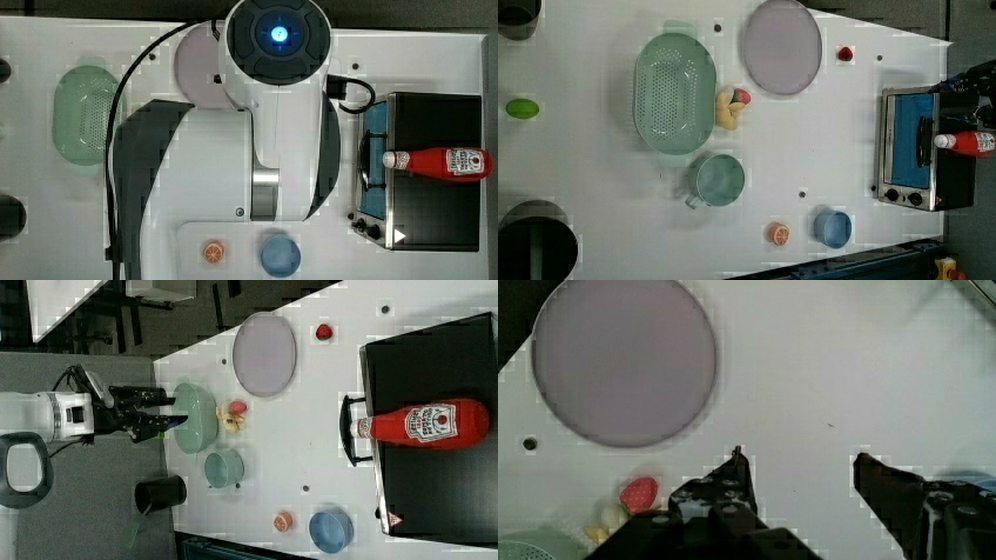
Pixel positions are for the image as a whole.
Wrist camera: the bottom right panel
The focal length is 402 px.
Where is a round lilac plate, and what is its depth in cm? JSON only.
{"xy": [623, 355], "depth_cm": 48.5}
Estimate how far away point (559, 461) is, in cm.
49.6
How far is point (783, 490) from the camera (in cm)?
48.8
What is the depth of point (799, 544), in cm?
8.6
